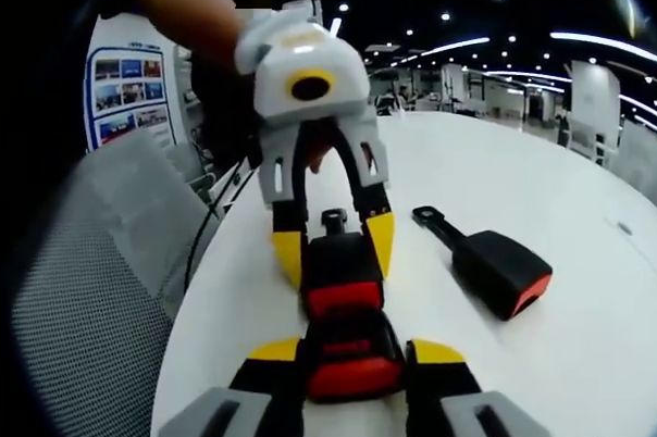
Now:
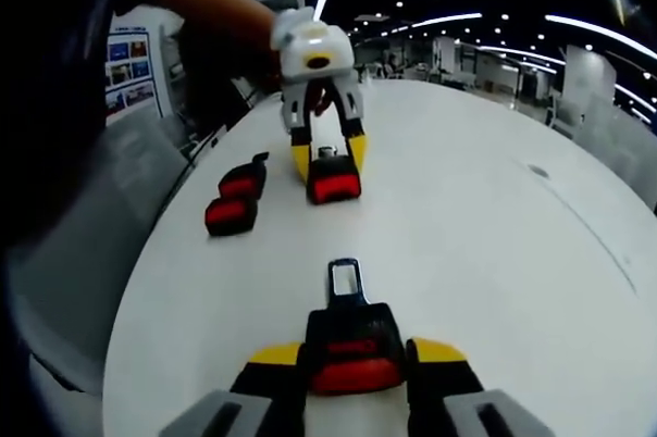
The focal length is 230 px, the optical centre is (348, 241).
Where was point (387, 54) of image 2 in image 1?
[397, 86]
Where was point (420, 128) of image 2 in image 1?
[505, 176]
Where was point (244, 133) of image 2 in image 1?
hidden
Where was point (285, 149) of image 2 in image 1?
hidden
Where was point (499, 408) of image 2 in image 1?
on the gripper
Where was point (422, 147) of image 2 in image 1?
[530, 206]
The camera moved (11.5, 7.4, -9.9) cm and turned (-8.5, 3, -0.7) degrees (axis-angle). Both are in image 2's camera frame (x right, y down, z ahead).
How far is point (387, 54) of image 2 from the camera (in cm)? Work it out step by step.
In image 1: (397, 86)
Lens distortion: too large to triangulate
Depth by eye: about 456.8 cm
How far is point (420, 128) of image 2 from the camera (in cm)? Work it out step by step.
In image 1: (505, 176)
Lens distortion: too large to triangulate
Depth by eye: about 41.9 cm
